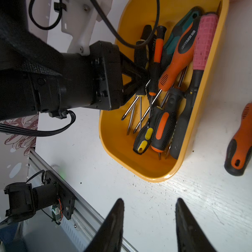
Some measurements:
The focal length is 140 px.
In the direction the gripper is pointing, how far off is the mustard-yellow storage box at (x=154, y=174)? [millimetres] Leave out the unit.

79

